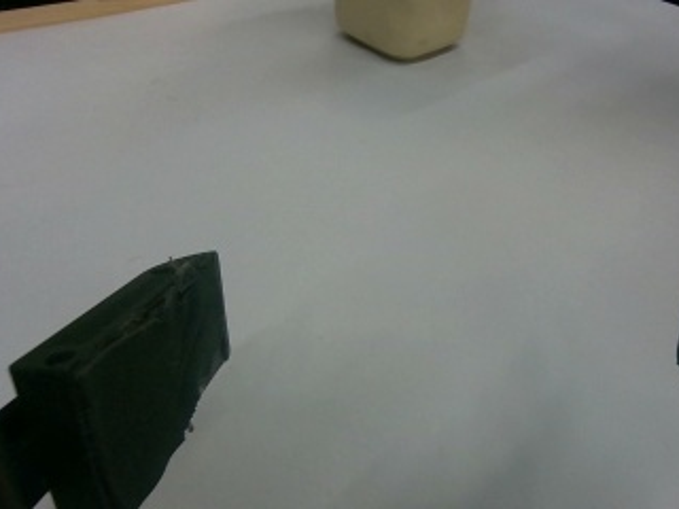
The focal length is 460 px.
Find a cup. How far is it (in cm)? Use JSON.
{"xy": [404, 26], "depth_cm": 30.7}
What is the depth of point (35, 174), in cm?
20.4
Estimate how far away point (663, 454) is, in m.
0.149
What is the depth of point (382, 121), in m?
0.270
